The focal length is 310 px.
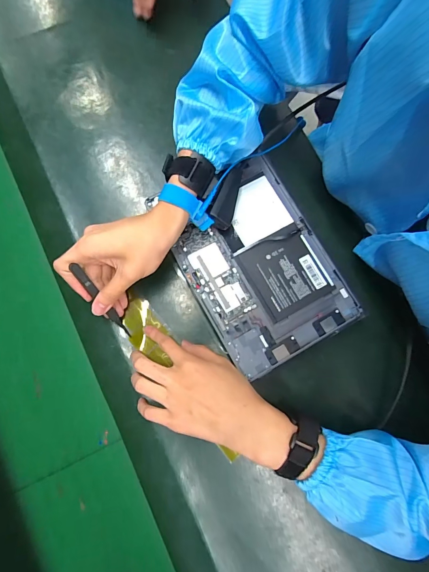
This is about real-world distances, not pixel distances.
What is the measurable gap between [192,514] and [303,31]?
0.52 meters

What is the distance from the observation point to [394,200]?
0.34 meters

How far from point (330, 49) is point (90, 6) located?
403mm

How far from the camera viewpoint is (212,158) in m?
0.34

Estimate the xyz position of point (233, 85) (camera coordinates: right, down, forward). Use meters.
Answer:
(0.019, -0.198, 0.310)

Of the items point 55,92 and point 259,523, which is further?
point 55,92

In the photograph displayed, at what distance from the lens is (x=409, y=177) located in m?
0.30

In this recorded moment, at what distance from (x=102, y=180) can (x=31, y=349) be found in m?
0.24

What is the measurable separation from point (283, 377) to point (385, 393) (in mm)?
123

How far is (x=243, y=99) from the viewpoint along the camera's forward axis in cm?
31.5

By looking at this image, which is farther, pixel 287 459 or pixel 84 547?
pixel 84 547

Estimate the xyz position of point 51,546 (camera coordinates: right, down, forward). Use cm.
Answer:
(-19.3, 30.8, 37.2)

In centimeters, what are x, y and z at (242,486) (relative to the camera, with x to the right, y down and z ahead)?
(3.3, 23.6, 37.0)

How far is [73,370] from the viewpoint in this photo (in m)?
0.39

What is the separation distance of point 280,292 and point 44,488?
0.36 m

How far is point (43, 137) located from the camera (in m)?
0.43

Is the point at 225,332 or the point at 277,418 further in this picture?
the point at 225,332

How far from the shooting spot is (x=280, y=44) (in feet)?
0.96

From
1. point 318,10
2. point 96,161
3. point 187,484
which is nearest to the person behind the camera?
point 318,10

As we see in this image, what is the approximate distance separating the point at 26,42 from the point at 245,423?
595 millimetres

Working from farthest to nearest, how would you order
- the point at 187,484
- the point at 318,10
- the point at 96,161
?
the point at 96,161 → the point at 187,484 → the point at 318,10

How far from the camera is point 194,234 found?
39.2 cm

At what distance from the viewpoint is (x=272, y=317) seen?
37.7cm
